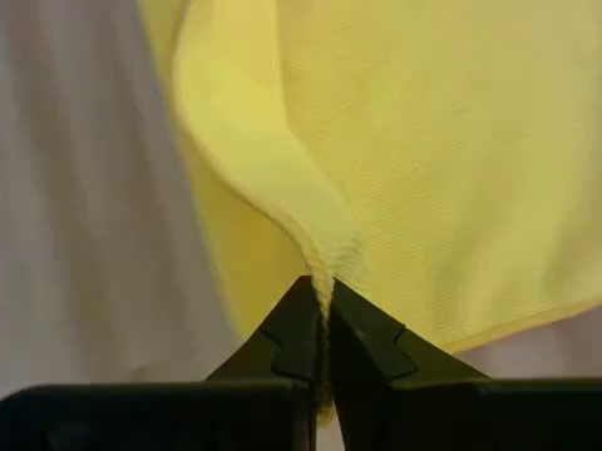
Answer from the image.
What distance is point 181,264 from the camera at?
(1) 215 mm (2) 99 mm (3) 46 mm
(1)
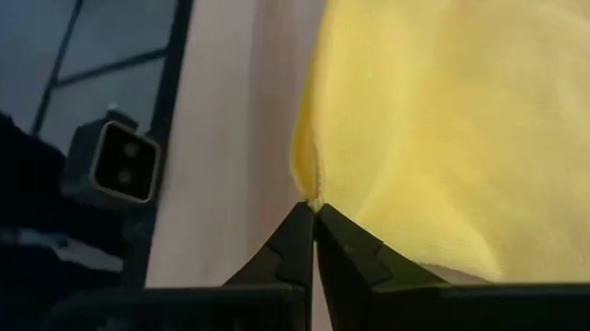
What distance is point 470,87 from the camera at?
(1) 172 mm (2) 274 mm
(1)
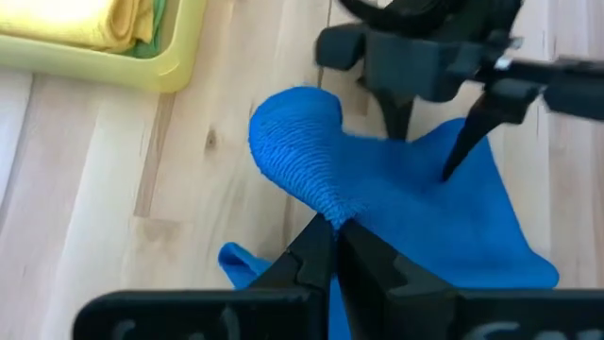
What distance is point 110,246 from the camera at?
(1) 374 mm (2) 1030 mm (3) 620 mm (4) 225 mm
(4)
